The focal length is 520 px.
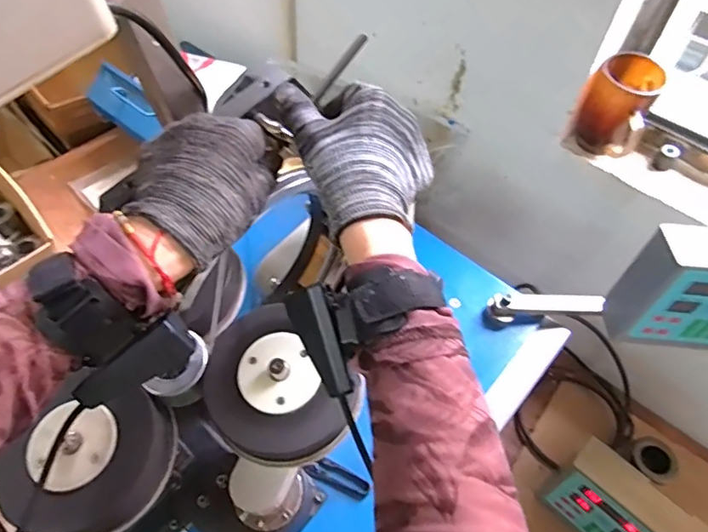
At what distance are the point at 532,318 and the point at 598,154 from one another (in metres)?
0.25

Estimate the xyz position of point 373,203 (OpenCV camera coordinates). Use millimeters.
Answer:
(11, -37, 306)

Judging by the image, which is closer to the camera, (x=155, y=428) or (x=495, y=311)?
(x=155, y=428)

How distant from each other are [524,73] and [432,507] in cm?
64.9

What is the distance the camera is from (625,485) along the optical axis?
0.68 m

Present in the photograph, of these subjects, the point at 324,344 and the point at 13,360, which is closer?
the point at 13,360

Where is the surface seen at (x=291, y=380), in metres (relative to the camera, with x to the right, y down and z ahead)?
(-0.053, 0.098, 0.448)

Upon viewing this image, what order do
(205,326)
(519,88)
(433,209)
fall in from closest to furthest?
(205,326) → (519,88) → (433,209)

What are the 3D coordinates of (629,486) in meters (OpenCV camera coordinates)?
(0.350, 0.280, 0.673)

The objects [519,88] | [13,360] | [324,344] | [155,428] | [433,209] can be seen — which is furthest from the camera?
[433,209]

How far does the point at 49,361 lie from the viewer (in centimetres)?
27.4

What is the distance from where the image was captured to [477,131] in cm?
81.9

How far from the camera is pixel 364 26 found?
2.854ft

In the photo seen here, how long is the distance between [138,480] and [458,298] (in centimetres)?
46.5

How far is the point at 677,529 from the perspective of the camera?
2.094 feet

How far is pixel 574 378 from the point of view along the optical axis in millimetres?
904

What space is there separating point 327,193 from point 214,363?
0.22 metres

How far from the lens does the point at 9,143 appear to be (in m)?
1.26

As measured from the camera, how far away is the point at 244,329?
47.2cm

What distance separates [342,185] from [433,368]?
0.394 ft

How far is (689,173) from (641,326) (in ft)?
0.84

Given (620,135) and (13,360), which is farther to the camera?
(620,135)

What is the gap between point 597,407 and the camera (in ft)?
2.89
